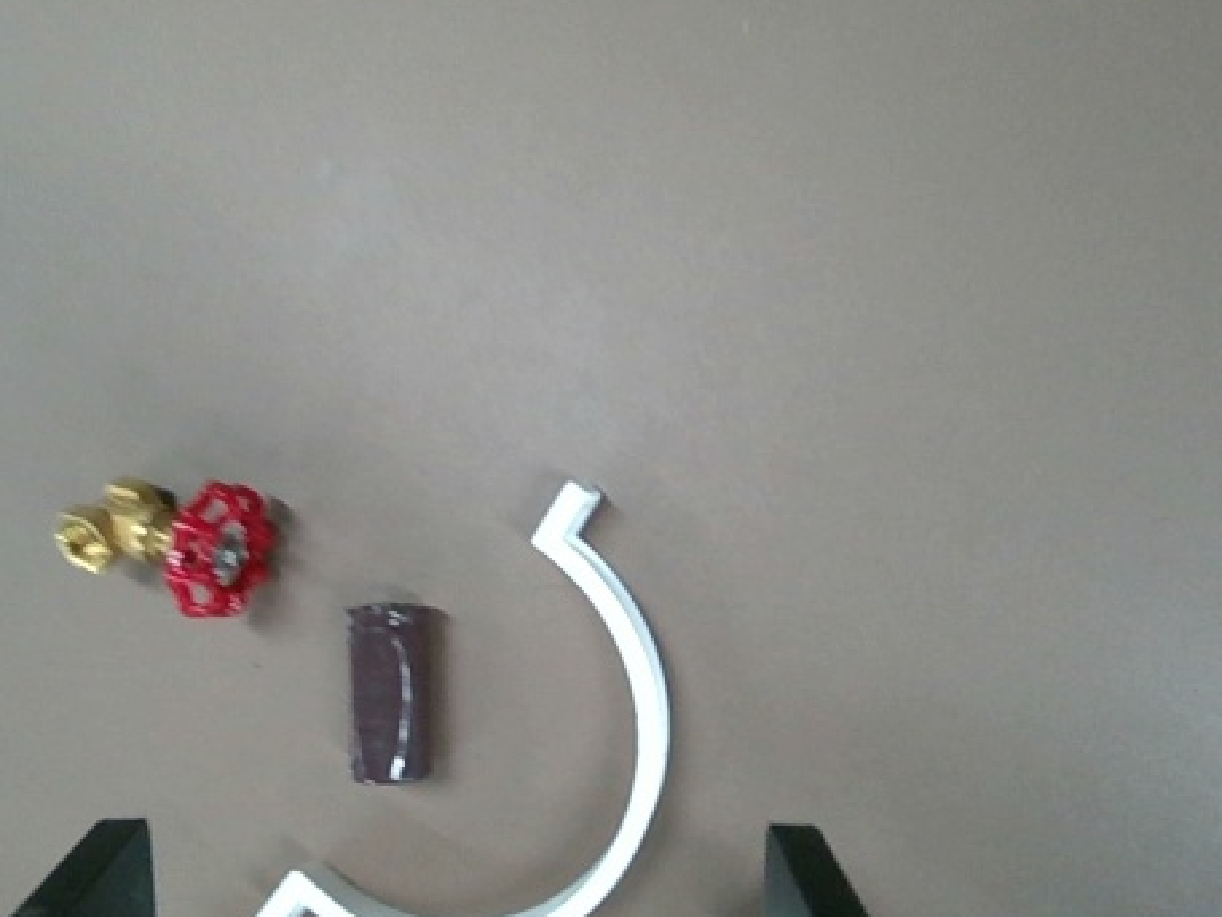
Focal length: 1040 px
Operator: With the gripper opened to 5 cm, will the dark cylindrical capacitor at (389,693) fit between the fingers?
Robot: yes
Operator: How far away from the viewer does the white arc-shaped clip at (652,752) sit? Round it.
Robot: About 35 cm from the camera.
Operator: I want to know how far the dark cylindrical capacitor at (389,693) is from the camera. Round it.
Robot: 37 cm from the camera.
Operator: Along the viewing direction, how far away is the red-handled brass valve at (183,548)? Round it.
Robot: The red-handled brass valve at (183,548) sits about 36 cm away.
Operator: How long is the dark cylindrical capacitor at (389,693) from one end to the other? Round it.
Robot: Looks like 6 cm.
